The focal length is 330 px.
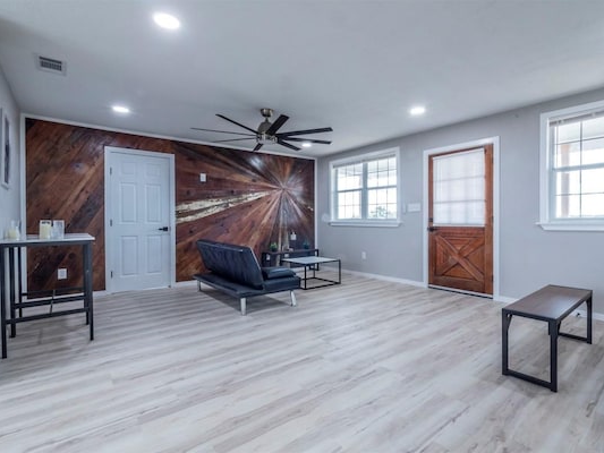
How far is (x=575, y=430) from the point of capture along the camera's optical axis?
63.7 inches

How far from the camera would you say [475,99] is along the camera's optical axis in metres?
3.69

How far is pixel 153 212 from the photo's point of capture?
5433 millimetres

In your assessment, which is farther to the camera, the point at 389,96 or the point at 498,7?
the point at 389,96

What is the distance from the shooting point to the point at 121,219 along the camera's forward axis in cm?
520

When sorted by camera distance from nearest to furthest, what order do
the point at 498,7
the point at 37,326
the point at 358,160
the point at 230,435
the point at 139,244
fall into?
the point at 230,435 → the point at 498,7 → the point at 37,326 → the point at 139,244 → the point at 358,160

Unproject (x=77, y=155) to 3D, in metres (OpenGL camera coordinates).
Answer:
(-3.17, 1.01, -4.88)

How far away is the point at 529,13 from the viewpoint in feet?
6.95

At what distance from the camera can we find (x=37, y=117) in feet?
15.1

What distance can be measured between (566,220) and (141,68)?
15.7 feet

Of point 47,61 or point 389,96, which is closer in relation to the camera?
point 47,61

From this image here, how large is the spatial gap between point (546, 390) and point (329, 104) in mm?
3461

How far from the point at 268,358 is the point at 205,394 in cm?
62

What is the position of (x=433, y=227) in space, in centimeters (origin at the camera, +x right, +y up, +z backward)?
(208, -1, -501)

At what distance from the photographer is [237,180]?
623 centimetres

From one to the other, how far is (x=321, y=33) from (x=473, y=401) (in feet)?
8.92

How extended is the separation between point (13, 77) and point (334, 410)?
4.19 meters

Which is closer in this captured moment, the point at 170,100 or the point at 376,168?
the point at 170,100

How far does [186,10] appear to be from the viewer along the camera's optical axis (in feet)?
7.34

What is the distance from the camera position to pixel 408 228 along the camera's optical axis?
5.38m

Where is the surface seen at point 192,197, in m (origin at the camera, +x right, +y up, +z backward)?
(-1.86, 0.50, -5.75)

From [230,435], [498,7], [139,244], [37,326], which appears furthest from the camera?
[139,244]

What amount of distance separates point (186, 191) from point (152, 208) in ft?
1.96
